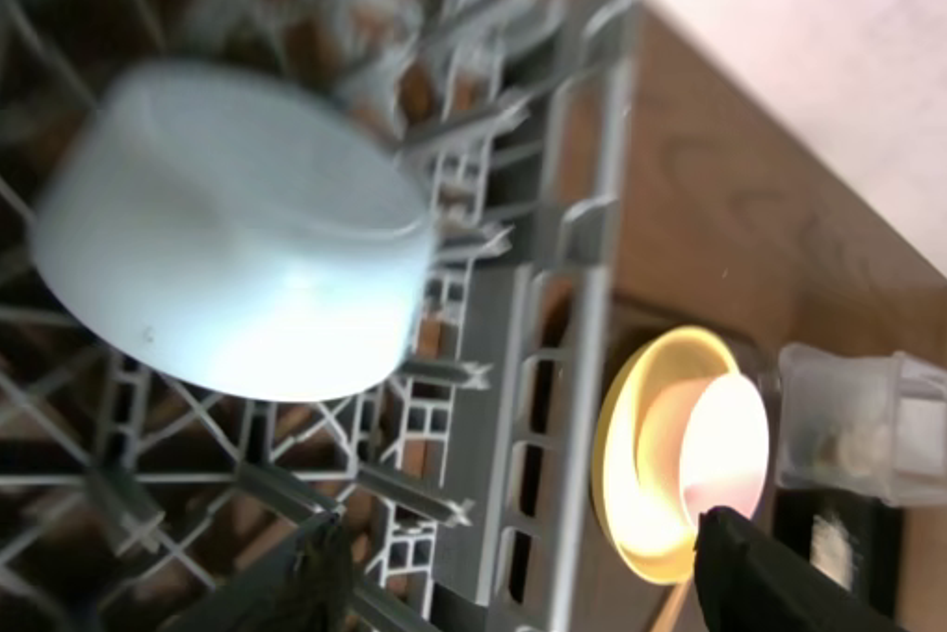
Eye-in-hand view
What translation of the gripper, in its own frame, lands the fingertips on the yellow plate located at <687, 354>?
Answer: Move the gripper 129 mm right, 147 mm down and 332 mm forward.
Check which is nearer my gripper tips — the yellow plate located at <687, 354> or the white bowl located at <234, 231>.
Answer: Looks like the white bowl.
